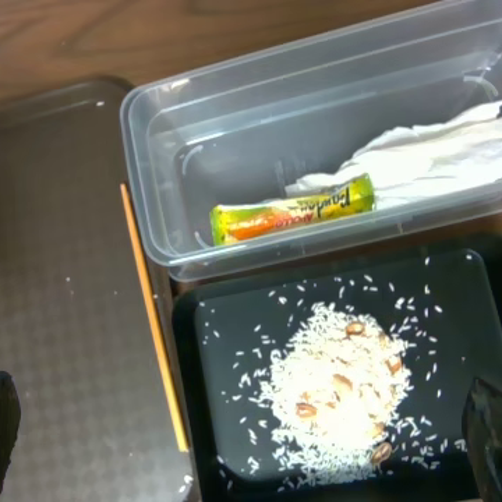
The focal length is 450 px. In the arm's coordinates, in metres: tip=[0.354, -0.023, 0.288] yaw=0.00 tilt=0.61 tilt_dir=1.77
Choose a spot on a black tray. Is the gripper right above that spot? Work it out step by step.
Black tray: pixel (491, 347)
Where the gripper would land: (282, 347)
Gap right in the image ≈ 0.166 m
Gap up in the image ≈ 0.002 m
Image right, in the arm's axes = (cos(yaw), sin(yaw)) = (cos(0.00), sin(0.00)) = (1.000, 0.000)
Image up, in the arm's axes = (-sin(yaw), cos(yaw)) = (0.000, 1.000)
Move = gap right × image right + gap up × image up = 0.166 × (1.000, 0.000) + 0.002 × (0.000, 1.000) = (0.166, 0.002) m
Goal = tip + move = (0.354, -0.023) + (0.166, 0.002) = (0.520, -0.021) m
Distance to move = √(0.166² + 0.002²) = 0.166 m
Lined up (within 0.02 m)? 0.166 ≥ 0.02, so no
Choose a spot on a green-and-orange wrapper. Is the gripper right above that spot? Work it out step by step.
Green-and-orange wrapper: pixel (246, 222)
Where the gripper would land: (282, 347)
Gap right in the image ≈ -0.028 m
Gap up in the image ≈ 0.101 m
Image right, in the arm's axes = (cos(yaw), sin(yaw)) = (cos(0.00), sin(0.00)) = (1.000, 0.000)
Image up, in the arm's axes = (-sin(yaw), cos(yaw)) = (0.000, 1.000)
Move = gap right × image right + gap up × image up = -0.028 × (1.000, 0.000) + 0.101 × (0.000, 1.000) = (-0.028, 0.101) m
Goal = tip + move = (0.354, -0.023) + (-0.028, 0.101) = (0.326, 0.078) m
Distance to move = √((-0.028)² + 0.101²) = 0.105 m
Lined up (within 0.02 m)? 0.105 ≥ 0.02, so no
